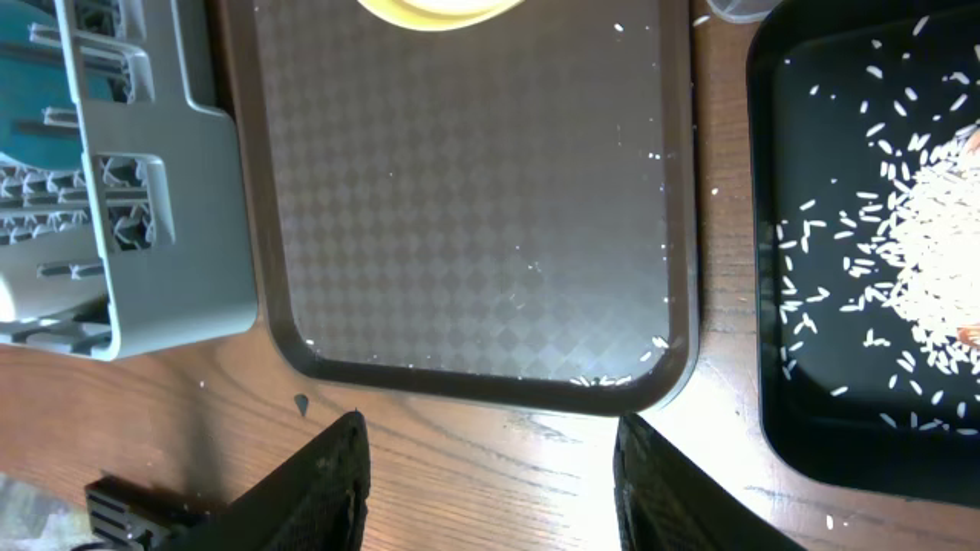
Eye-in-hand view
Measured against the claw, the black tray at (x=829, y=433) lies right.
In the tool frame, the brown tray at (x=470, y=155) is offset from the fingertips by 1.0 cm left, 1.5 cm up and 21.5 cm forward.
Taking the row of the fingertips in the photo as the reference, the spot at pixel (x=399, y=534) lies below it.
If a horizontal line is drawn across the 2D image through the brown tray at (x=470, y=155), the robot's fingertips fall below it.
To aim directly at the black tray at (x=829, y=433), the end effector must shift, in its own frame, down.
